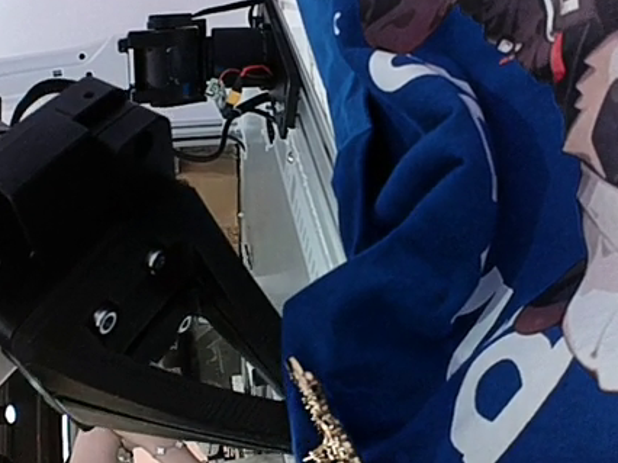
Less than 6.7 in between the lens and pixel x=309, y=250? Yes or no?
no
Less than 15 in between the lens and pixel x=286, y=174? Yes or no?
no
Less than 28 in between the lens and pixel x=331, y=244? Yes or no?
yes
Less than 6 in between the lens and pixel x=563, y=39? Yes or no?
yes
